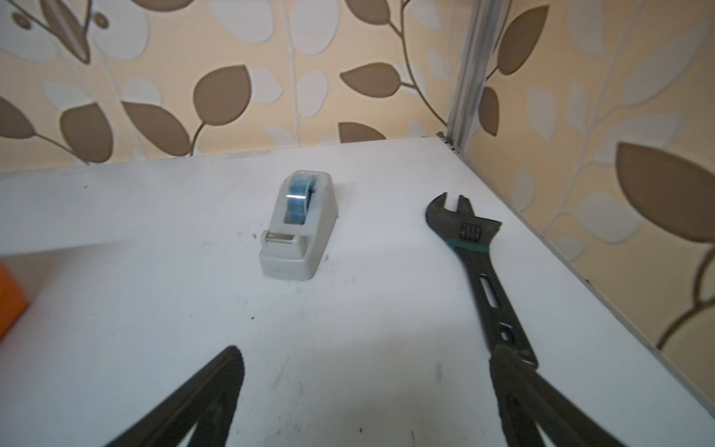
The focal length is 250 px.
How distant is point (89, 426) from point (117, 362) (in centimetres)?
3.8

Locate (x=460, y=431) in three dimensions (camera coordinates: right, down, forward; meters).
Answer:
(0.062, 0.128, 0.161)

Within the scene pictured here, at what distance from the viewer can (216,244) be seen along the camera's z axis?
28.4 centimetres

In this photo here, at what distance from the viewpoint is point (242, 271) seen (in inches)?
10.02

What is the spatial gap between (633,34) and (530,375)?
311 millimetres

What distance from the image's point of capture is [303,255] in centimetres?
23.7

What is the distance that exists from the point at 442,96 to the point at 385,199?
10.98 inches

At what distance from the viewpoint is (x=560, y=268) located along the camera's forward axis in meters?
0.264

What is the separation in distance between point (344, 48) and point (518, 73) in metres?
0.269

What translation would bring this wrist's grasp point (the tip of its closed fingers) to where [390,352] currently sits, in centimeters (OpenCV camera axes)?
(2.1, 4.7, 10.2)

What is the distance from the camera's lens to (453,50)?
0.453 metres

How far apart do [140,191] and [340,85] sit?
35.1 centimetres

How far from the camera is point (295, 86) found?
437 millimetres

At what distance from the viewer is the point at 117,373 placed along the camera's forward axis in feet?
0.611

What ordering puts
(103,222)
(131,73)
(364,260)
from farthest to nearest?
(131,73), (103,222), (364,260)

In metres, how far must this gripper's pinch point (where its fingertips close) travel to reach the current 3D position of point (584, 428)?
0.063

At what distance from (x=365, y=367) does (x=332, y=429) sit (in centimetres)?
4.2

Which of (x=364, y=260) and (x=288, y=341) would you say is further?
(x=364, y=260)

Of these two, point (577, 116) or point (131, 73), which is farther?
point (131, 73)

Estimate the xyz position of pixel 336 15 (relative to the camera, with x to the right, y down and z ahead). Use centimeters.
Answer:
(-4.2, -29.7, 39.2)

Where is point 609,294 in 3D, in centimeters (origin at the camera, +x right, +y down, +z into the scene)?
(25.9, 7.5, 26.4)

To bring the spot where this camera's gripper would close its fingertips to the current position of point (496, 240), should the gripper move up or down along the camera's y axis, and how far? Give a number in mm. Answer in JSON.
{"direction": "up", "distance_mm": 27}

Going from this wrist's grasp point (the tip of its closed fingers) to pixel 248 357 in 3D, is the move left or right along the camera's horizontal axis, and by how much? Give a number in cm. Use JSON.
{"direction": "left", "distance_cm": 9.0}

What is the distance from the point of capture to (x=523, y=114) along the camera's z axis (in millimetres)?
350

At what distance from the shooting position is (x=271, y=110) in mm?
453

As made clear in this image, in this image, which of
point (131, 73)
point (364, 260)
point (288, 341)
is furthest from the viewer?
point (131, 73)

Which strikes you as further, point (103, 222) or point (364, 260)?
point (103, 222)
